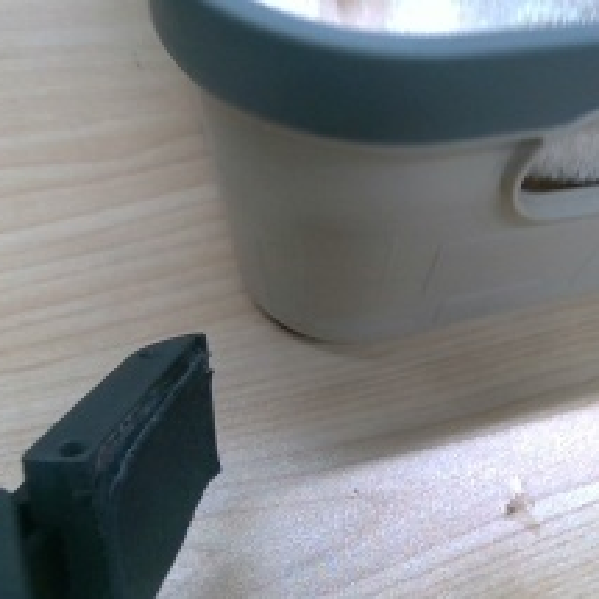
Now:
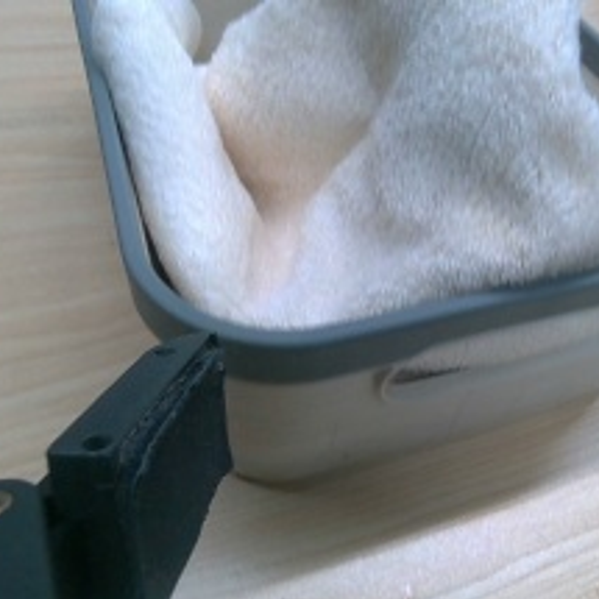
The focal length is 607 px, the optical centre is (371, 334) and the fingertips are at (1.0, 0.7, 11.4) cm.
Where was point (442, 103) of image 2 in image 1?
out of view
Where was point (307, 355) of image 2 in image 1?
[423, 84]
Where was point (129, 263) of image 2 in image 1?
out of view
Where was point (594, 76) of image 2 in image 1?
out of view
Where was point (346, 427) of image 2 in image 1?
[450, 260]
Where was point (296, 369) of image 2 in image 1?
[403, 114]
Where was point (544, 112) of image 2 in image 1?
out of view
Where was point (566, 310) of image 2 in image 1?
out of view
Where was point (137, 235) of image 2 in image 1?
out of view
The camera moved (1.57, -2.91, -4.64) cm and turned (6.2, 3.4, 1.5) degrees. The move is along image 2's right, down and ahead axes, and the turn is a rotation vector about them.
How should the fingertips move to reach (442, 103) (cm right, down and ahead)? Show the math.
In image 1: out of view, so can't triangulate
Depth by eye ≈ 13.8 cm
Right of the camera = (x - centre x) · depth / focal length = (442 - 371) · 13.8 / 607 = 1.6 cm
Down from the camera = (y - centre y) · depth / focal length = (103 - 334) · 13.8 / 607 = -5.3 cm
Offset = (right, down, depth) - fingertips = (1.6, -5.3, 13.8) - (1.0, 0.7, 11.4) = (0.6, -6.0, 2.4) cm
Between the fingers? no
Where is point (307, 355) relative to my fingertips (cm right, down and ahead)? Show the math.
In image 1: (423, 84)
Lens distortion: small
Corrected for the turn = (423, 84) rotated by (-6.2, -3.4, -1.5) degrees = (380, 158)
Disparity in y = 158 - 355 = -197 px
Pixels from centre = 158 - 334 = -176 px
Depth = (focal length · move down - pixels from centre · move ahead) / disparity = (607 · (-2.91) - (-176) · (-4.64)) / (-197) = (-1766.37 - 816.64) / (-197) = -2583.01 / (-197) = 13.1 cm
Right of the camera = (x - centre x) · depth / focal length = (307 - 371) · 13.1 / 607 = -1.4 cm
Down from the camera = (y - centre y) · depth / focal length = (355 - 334) · 13.1 / 607 = 0.5 cm
Offset = (right, down, depth) - fingertips = (-1.4, 0.5, 13.1) - (1.0, 0.7, 11.4) = (-2.4, -0.2, 1.7) cm
Between the fingers? no
